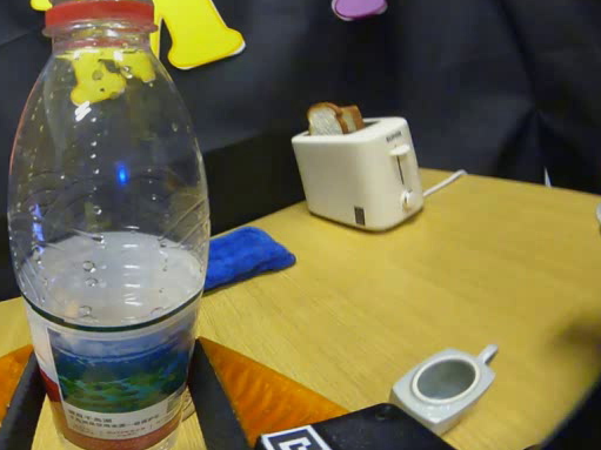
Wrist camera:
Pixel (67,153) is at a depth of 0.075 metres.
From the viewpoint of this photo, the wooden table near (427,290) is 0.402 metres away.
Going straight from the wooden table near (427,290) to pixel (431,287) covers 0.008 metres.
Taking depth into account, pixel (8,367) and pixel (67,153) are 0.092 metres apart.
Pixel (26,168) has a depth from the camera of 0.075 metres.
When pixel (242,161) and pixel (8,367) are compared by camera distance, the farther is pixel (242,161).
